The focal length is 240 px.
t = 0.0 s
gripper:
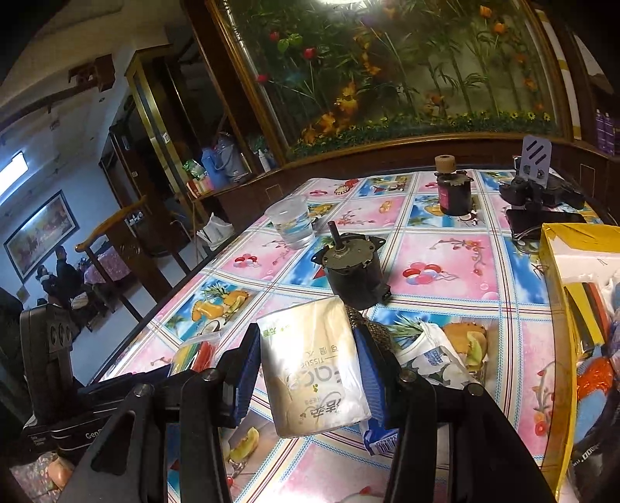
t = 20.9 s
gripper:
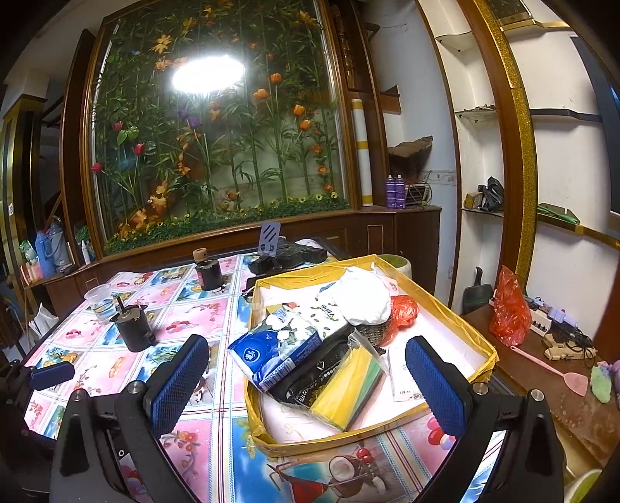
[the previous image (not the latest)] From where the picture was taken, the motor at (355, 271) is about 0.22 m away.
